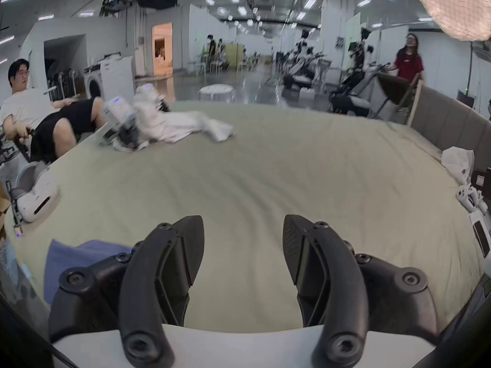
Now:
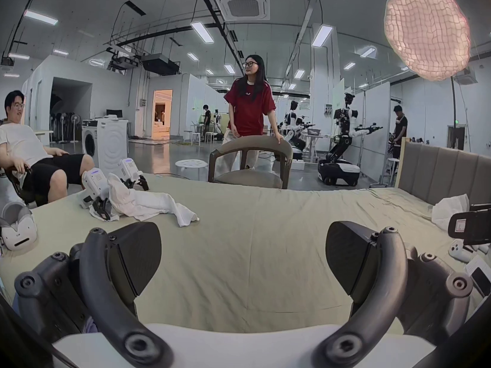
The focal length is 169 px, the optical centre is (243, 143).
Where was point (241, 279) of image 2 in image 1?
[295, 187]
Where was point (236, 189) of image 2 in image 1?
[262, 107]
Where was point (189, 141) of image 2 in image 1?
[194, 72]
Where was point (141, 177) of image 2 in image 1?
[162, 101]
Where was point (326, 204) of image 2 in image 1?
[350, 126]
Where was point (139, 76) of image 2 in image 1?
[135, 15]
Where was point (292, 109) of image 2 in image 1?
[303, 37]
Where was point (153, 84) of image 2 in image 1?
[150, 20]
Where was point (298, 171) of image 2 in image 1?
[308, 100]
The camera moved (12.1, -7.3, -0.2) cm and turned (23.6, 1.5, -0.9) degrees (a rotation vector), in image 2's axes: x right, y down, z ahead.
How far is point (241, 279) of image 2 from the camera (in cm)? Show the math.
Same point in image 1: (295, 187)
Lens distortion: too large to triangulate
Estimated depth ≈ 32.4 cm
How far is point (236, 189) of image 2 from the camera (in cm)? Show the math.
Same point in image 1: (262, 107)
Lens distortion: small
Without the rotation = (262, 107) rotated by (-23.6, -1.5, 0.9) degrees = (257, 178)
Disparity in x = 257 − 236 = 21 px
Pixels from centre = 257 − 243 = 14 px
Depth = (focal length × move right − pixels from centre × move ahead) ÷ disparity = (169 × 12.1 − 14 × (-0.2)) ÷ 21 = (2044.9 − (-2.8)) ÷ 21 = 2047.7 ÷ 21 = 97.5 cm
